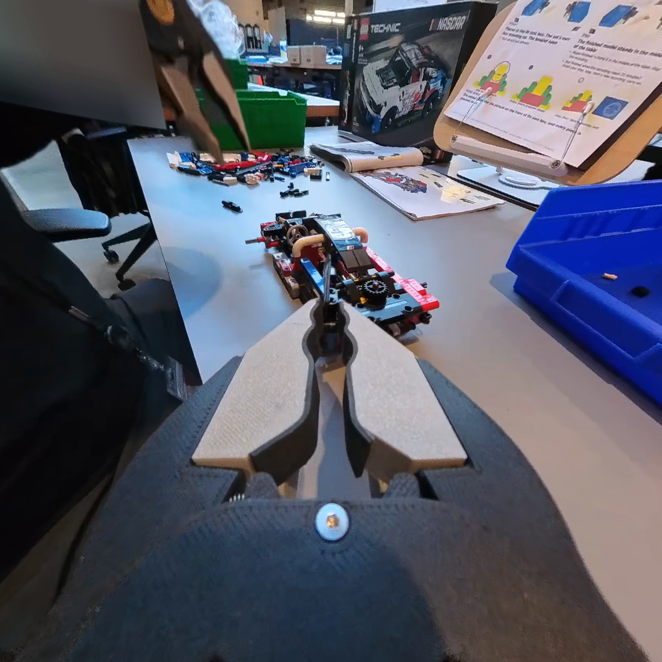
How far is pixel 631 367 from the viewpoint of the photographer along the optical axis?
210mm

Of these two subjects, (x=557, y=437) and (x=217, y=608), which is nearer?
(x=217, y=608)

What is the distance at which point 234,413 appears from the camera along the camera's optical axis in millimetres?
75

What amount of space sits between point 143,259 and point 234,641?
76.71 inches

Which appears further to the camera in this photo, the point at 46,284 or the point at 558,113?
the point at 558,113

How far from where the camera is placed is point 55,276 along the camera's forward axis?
248 millimetres

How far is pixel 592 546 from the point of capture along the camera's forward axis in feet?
0.484

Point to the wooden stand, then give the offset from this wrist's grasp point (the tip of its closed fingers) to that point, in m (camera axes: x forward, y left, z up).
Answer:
(609,157), offset (0.247, -0.401, 0.235)

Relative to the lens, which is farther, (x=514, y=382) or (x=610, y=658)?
(x=514, y=382)

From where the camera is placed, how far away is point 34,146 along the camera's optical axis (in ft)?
1.031

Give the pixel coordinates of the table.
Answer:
(465, 358)

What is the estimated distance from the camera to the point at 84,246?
1.672 m

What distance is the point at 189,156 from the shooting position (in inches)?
24.78

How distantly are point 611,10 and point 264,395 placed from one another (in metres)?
0.714

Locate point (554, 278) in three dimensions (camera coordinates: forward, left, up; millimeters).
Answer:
(250, -201, 47)

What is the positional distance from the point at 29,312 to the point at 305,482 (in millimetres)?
246

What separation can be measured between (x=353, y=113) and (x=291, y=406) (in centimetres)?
106.8

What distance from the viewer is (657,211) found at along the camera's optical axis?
1.016 ft

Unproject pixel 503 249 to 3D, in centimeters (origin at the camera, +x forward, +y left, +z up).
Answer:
(38.5, -23.8, 11.3)
